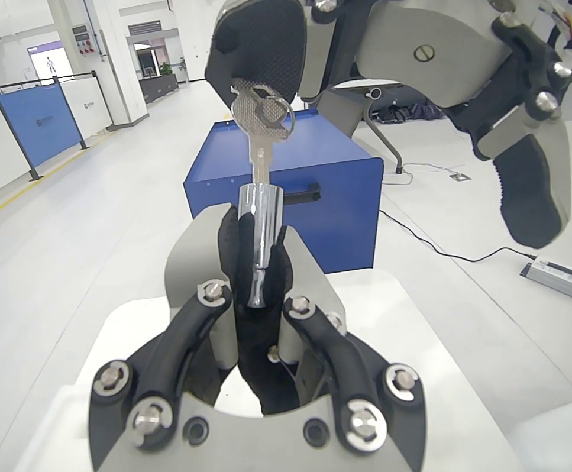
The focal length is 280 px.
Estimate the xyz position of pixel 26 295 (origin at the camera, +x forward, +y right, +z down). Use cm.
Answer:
(148.6, -152.5, 35.4)

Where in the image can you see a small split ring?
[282, 113]

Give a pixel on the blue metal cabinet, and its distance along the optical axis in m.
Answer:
(285,175), 0.570 m

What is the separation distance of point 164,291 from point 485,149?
1.576 m

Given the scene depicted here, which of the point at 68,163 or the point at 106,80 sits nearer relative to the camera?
the point at 68,163

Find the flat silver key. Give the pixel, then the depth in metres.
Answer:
(260, 135), 0.128 metres

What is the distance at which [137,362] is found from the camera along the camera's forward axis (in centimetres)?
7.2

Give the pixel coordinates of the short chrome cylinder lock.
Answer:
[260,223]

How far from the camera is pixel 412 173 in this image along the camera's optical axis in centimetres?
259.7

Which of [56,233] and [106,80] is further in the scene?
[106,80]

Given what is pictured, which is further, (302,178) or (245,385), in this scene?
(302,178)

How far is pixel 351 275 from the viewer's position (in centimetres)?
60.7

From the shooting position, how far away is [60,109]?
3949 millimetres

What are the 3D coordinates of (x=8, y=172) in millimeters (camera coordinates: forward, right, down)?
(2984, -3350, -771)

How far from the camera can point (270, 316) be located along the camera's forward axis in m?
0.109

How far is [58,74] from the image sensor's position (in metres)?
4.746

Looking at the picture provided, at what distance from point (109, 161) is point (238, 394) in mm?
4325

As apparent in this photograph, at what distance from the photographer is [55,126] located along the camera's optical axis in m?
3.848

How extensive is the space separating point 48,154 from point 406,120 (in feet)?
17.303

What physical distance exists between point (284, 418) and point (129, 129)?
22.074 feet

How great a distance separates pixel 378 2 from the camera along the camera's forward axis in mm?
107
